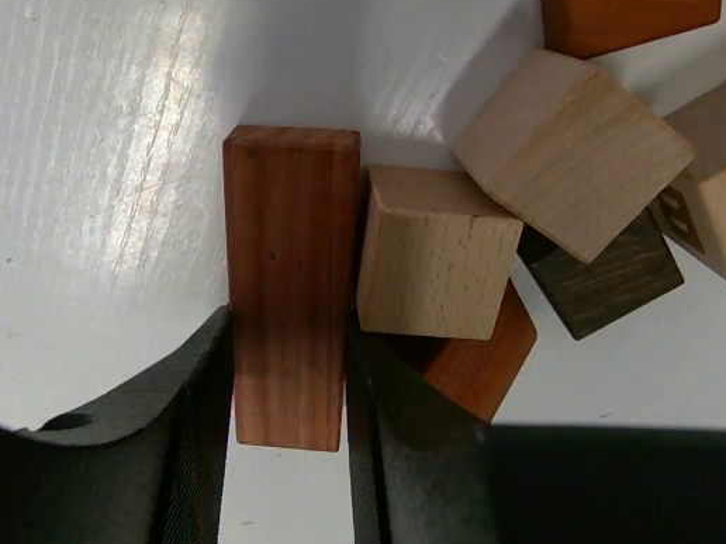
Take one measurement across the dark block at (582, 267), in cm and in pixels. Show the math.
Physical size ≈ 3.0 cm
Edge pixels: (540, 290), (658, 227)
Apparent size = √((658 − 540)² + (290 − 227)²) = 134 px
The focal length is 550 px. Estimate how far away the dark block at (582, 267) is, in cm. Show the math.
Depth = focal length × physical size ÷ apparent size = 550 × 3.0 ÷ 134 = 12.3 cm
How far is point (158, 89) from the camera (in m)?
0.125
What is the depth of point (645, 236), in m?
0.128
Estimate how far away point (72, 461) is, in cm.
4.6
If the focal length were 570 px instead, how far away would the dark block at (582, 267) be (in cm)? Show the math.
Depth = focal length × physical size ÷ apparent size = 570 × 3.0 ÷ 134 = 12.8 cm
